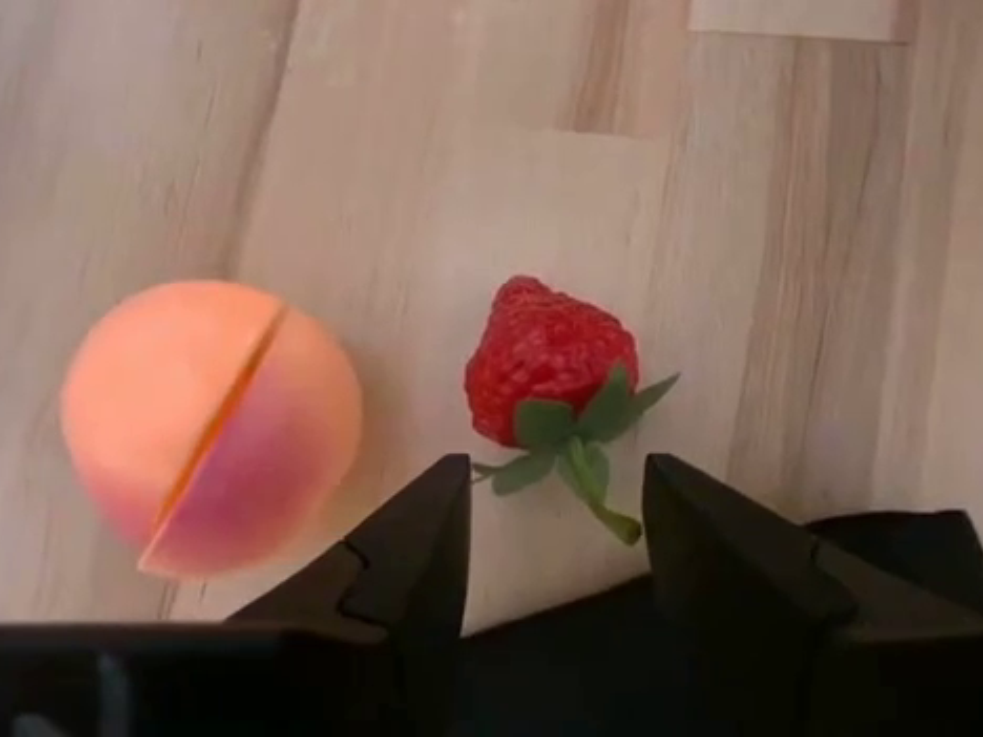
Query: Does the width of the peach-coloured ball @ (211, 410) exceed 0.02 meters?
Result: Yes.
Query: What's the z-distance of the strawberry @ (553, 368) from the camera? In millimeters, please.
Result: 112
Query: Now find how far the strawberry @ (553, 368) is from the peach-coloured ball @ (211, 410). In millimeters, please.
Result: 54
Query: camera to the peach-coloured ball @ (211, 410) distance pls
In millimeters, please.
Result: 103
